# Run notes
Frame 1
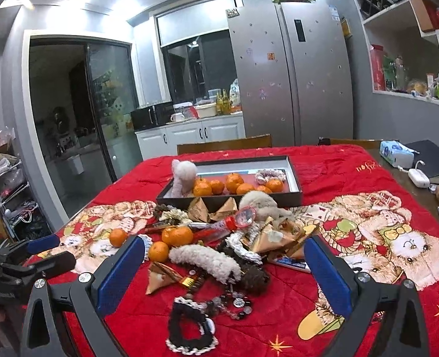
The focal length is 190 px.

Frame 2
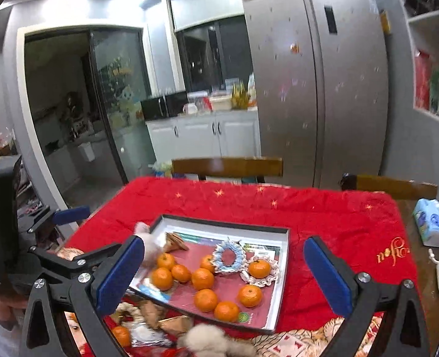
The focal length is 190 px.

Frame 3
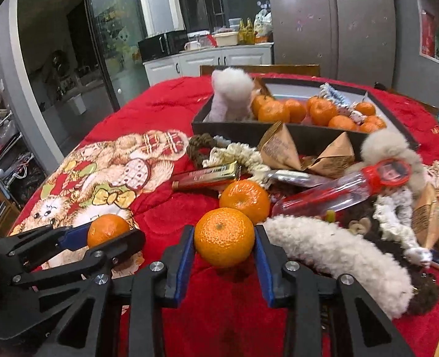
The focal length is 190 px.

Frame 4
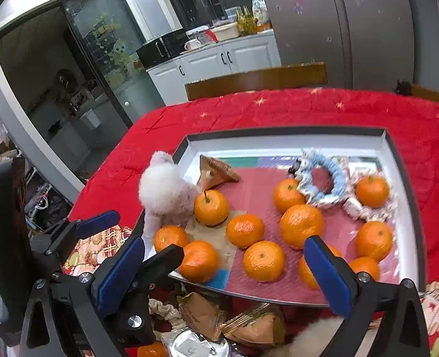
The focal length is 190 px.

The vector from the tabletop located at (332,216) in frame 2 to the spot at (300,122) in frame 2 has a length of 0.845 m.
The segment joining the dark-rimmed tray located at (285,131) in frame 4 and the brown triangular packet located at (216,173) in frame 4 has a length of 0.111 m.
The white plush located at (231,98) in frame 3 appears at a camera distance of 0.246 m.
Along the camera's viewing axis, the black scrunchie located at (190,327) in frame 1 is 0.169 m out.
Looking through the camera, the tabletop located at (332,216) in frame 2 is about 0.398 m away.
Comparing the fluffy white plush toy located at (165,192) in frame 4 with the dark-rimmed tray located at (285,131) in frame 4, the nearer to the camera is the fluffy white plush toy.
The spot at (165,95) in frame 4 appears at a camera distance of 1.852 m.
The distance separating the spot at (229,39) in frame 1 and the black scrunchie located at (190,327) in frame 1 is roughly 2.438 m.
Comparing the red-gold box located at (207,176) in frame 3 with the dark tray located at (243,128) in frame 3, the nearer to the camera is the red-gold box.
